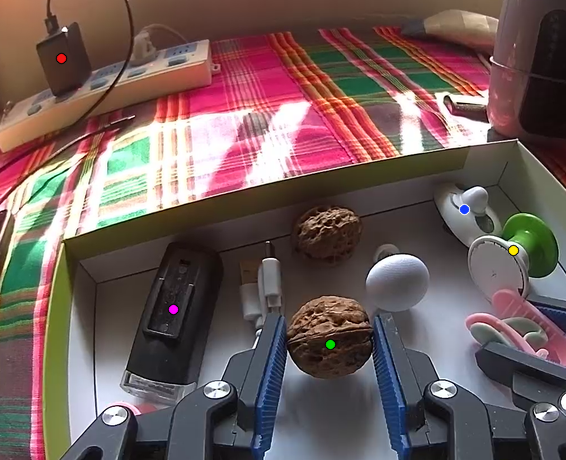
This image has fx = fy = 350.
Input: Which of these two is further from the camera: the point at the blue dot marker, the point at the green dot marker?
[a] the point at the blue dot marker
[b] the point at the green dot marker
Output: a
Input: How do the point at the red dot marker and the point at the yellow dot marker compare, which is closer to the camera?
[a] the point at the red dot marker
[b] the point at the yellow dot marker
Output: b
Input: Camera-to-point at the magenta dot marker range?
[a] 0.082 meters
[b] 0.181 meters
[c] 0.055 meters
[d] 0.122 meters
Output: d
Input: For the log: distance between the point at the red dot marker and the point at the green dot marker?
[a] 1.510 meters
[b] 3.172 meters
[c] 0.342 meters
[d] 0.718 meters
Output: c
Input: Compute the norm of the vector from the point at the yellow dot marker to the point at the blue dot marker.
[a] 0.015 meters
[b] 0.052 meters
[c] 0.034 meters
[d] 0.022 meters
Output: c
